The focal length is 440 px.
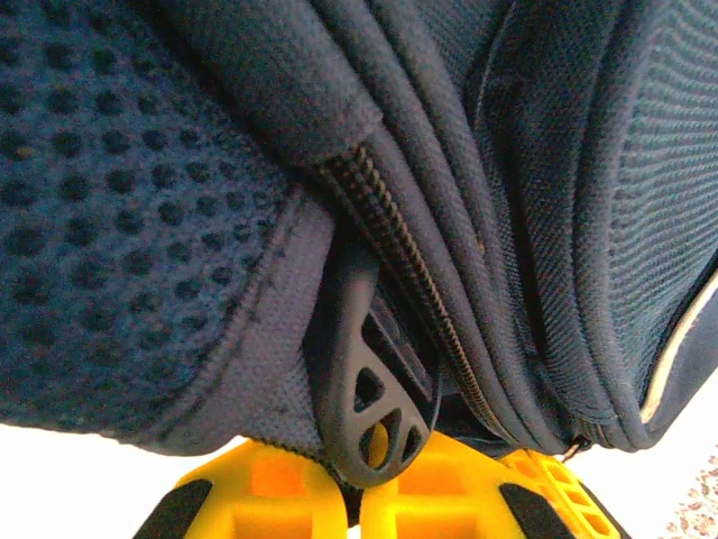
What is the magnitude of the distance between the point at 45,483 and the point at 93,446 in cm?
1.8

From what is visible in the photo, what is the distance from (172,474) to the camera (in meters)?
0.181

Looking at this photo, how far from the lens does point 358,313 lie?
0.216 ft

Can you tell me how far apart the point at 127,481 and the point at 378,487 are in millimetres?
149

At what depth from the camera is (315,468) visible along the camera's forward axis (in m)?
0.068

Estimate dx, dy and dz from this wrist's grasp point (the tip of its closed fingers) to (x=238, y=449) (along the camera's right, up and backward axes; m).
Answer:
(-0.020, 0.005, 0.021)

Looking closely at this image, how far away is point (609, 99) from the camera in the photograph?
71 millimetres

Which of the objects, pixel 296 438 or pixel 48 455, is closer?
pixel 296 438

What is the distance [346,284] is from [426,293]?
16 millimetres

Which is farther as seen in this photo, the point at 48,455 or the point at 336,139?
the point at 48,455

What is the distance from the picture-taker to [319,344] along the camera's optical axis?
0.065m

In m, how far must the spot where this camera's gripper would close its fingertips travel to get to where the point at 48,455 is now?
0.123

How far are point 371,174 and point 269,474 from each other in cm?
5.0

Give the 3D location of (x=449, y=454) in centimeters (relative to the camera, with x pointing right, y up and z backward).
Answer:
(1.6, -3.0, -7.2)

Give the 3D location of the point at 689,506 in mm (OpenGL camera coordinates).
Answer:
(494, -342, -640)

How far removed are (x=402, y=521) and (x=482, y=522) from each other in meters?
0.010

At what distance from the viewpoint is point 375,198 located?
6.2 centimetres

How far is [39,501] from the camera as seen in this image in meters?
0.153

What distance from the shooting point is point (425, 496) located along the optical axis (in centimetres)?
6.0

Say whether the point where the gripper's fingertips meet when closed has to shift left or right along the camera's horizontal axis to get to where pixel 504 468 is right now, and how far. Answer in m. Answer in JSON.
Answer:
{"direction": "right", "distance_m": 0.023}

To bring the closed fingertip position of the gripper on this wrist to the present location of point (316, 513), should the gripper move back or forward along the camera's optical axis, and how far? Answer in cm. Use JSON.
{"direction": "back", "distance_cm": 3.6}

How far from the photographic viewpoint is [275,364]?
0.059 m

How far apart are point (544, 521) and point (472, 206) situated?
0.046 metres

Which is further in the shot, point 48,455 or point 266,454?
point 48,455

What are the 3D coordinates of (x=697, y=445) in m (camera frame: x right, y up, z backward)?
(0.531, -0.264, -0.671)
